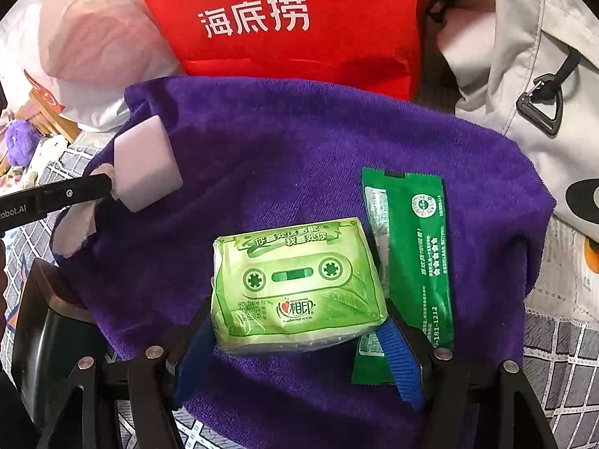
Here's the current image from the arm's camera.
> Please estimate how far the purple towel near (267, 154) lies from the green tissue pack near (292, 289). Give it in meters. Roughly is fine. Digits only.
0.11
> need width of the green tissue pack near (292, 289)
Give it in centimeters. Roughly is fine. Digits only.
7
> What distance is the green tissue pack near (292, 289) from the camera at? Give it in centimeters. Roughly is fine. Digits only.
10
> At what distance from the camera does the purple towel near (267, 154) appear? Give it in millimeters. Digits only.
177
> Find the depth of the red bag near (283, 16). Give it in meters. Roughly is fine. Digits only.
0.12
